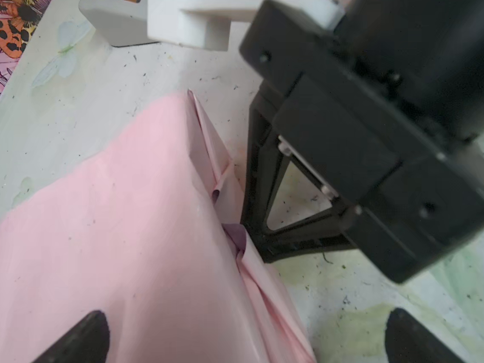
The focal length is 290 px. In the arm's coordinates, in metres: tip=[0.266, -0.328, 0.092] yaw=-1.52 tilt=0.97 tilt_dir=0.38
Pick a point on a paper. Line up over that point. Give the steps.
Paper: at (129, 240)
Going straight down, the gripper lands at: (306, 320)
Gap right in the image ≈ -0.056 m
Gap up in the image ≈ 0.031 m
Image right, in the arm's axes = (cos(yaw), sin(yaw)) = (cos(-1.52), sin(-1.52)) = (0.051, -0.999)
Image up, in the arm's axes = (-sin(yaw), cos(yaw)) = (0.999, 0.051)
Move = gap right * image right + gap up * image up = -0.056 * (0.051, -0.999) + 0.031 * (0.999, 0.051) = (0.028, 0.058) m
New position = tip + move = (0.266, -0.328) + (0.028, 0.058) = (0.294, -0.270) m
Distance to move = sqrt(0.028^2 + 0.058^2) = 0.064 m
Already lined up (within 0.02 m)? 0.064 >= 0.02, so no
